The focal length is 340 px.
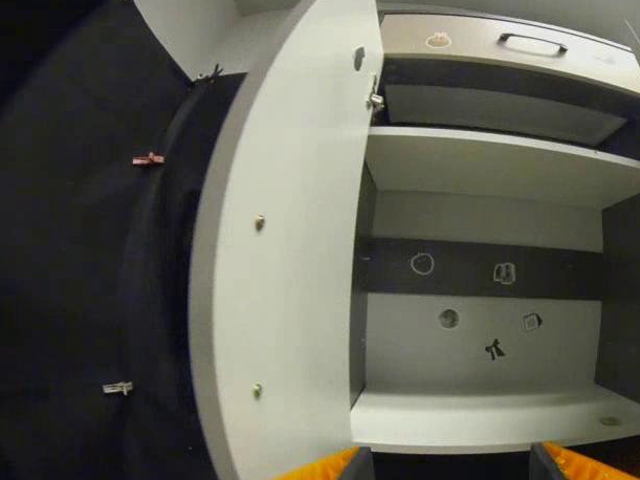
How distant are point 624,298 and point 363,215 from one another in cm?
52.6

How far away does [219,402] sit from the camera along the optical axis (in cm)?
14.2

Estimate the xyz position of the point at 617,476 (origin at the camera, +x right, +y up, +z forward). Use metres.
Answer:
(0.096, -0.096, 0.053)

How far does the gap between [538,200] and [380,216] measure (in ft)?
1.10

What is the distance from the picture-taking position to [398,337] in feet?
2.03

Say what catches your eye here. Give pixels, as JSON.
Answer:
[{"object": "handle", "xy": [530, 41]}]

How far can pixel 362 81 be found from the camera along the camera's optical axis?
0.36m

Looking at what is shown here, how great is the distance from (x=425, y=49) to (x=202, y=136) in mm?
787

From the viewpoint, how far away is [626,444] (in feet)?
0.92

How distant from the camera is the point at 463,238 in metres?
0.62

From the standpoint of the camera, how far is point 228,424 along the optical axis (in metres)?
0.14

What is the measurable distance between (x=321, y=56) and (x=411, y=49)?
30.5 centimetres

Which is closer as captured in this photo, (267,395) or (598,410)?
(267,395)

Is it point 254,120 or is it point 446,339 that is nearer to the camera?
point 254,120

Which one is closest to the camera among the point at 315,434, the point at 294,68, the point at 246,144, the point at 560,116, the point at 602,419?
the point at 246,144

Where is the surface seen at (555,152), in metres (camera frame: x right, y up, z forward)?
(0.318, 0.161, 0.381)

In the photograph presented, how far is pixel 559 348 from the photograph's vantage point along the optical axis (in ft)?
1.69

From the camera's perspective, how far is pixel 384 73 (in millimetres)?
513
